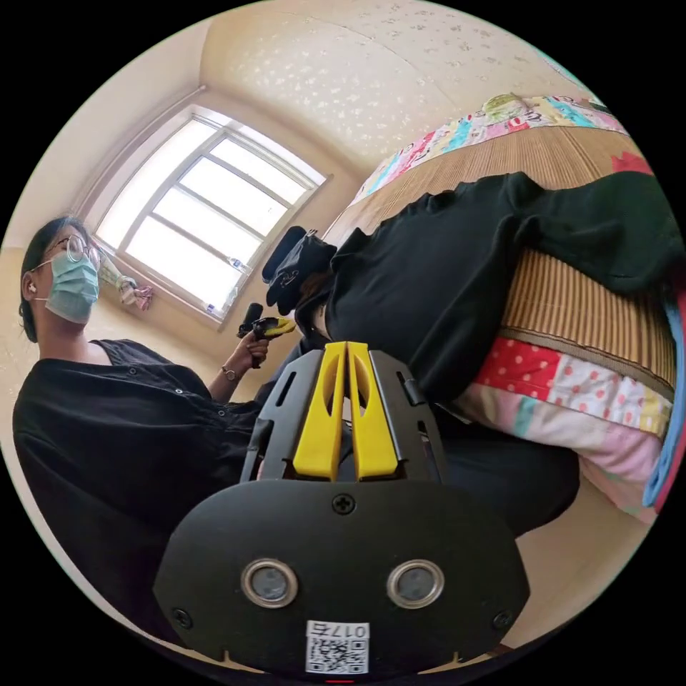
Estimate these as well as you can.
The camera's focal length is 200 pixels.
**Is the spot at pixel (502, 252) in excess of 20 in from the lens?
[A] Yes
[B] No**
[B] No

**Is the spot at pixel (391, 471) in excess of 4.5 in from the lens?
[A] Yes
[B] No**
[B] No

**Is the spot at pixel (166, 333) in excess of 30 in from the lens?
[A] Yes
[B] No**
[A] Yes

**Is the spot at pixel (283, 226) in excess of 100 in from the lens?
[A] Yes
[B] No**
[B] No

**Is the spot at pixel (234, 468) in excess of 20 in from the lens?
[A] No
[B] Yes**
[A] No

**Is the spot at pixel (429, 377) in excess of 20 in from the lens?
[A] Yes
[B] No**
[B] No

